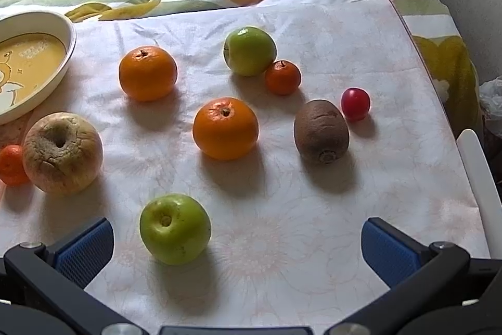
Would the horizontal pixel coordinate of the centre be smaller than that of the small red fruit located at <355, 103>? yes
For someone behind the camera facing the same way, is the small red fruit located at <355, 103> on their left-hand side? no
